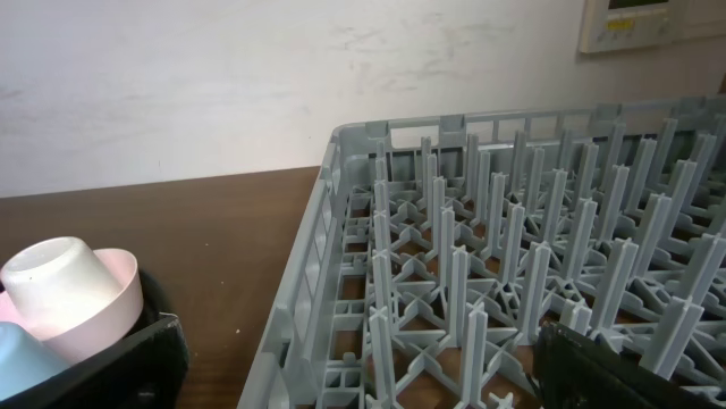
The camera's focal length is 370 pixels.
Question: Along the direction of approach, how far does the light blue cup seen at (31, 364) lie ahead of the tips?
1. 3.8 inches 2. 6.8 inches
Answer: 1.

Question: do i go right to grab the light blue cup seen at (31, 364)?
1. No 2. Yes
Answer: 1.

